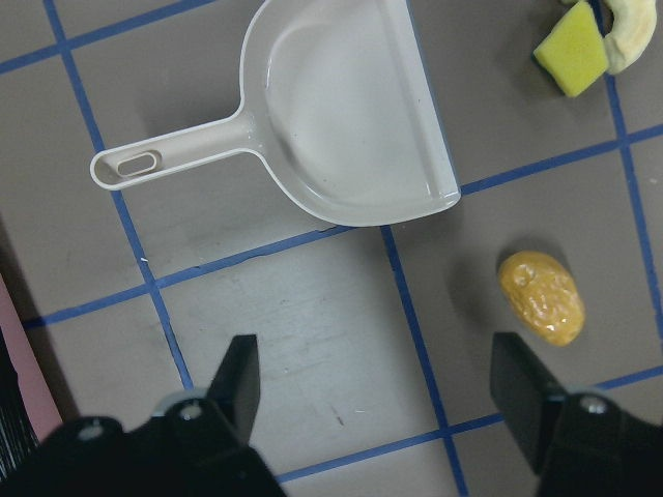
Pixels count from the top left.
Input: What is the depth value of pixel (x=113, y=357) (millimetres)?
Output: It's about 479 mm away.
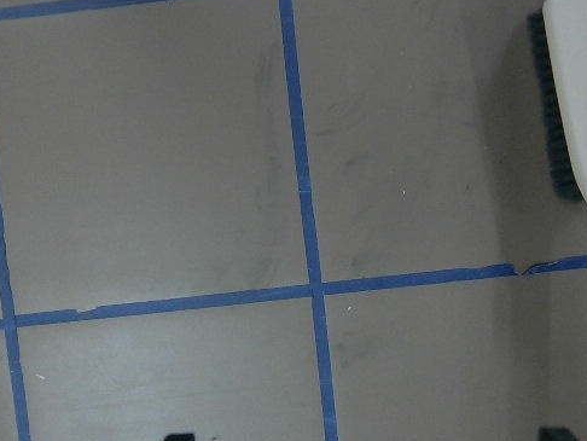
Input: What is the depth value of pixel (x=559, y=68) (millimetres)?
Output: It's about 371 mm away.
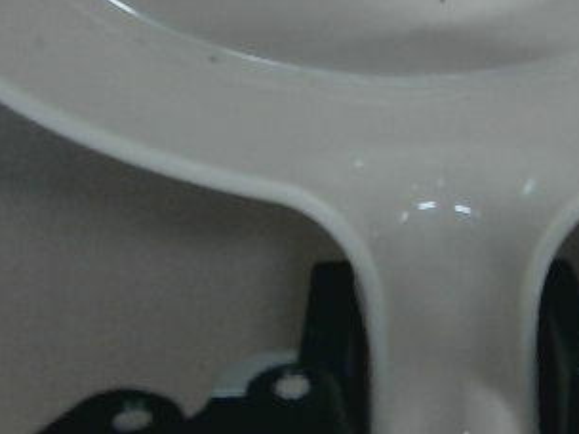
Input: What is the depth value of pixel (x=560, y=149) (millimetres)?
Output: It's about 156 mm away.
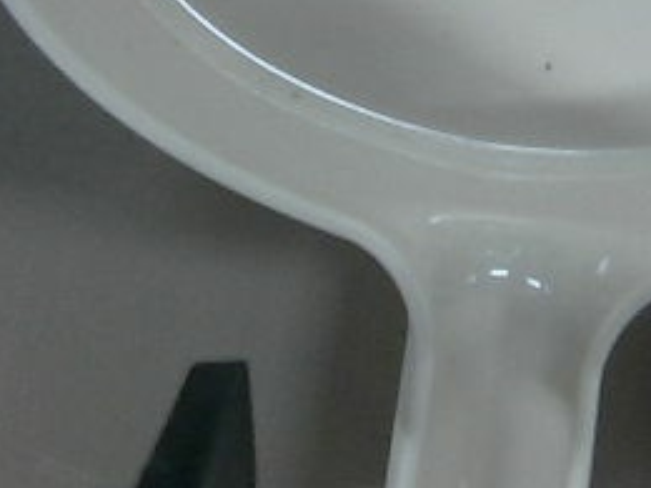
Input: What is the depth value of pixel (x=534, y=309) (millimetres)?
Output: It's about 195 mm away.
